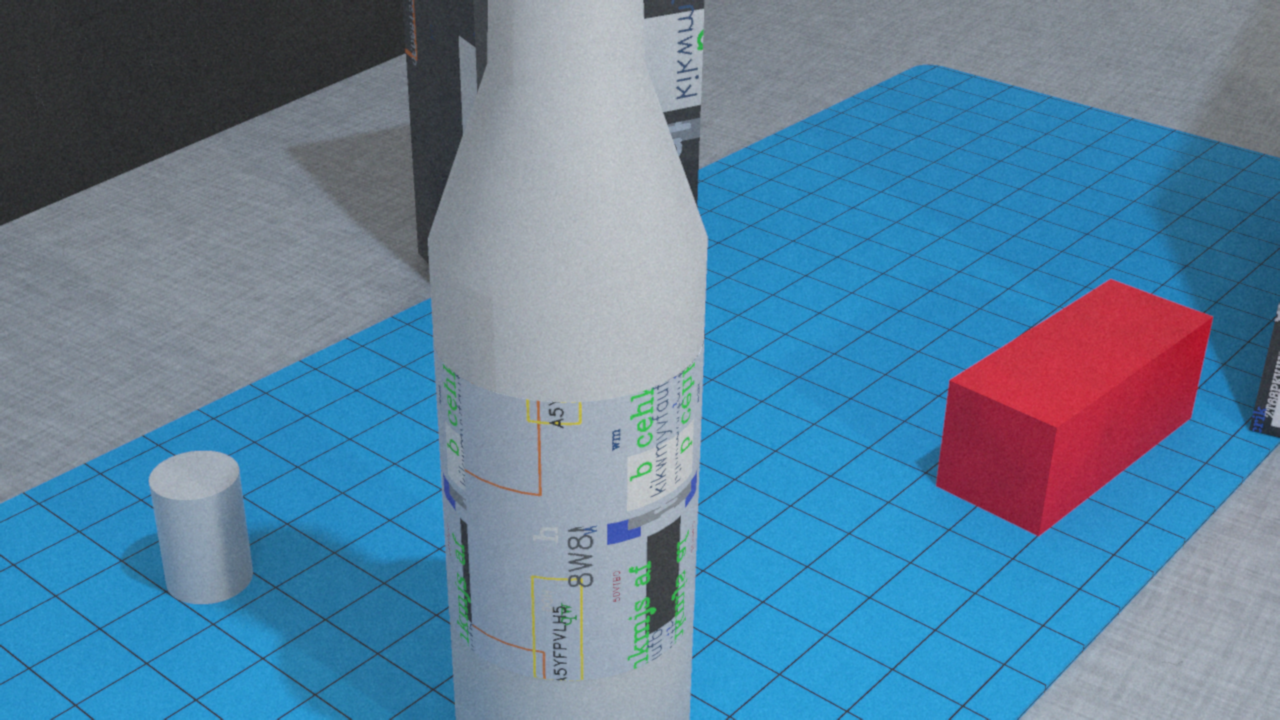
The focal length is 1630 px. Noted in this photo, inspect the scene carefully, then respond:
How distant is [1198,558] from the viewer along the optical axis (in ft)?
1.596

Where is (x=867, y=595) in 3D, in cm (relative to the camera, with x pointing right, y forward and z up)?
(6.5, 46.5, -6.7)

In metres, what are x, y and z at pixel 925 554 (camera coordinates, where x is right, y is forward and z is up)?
(0.085, 0.482, -0.058)

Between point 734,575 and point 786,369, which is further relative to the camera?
point 786,369

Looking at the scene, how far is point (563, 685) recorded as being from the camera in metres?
0.374

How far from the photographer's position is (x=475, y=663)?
383 millimetres

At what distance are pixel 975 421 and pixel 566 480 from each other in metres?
0.188

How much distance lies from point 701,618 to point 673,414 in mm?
122

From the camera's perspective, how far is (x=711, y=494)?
507 millimetres

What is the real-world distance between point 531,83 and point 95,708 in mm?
214

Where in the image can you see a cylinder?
[201,526]

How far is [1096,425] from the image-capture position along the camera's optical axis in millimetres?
492

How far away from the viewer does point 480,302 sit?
12.96 inches

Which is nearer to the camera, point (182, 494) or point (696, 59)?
point (182, 494)

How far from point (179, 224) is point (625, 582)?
0.381 m

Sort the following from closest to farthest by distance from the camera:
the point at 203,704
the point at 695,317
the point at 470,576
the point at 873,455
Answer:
the point at 695,317 → the point at 470,576 → the point at 203,704 → the point at 873,455

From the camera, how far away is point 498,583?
1.194ft

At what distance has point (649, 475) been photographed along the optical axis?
1.153ft
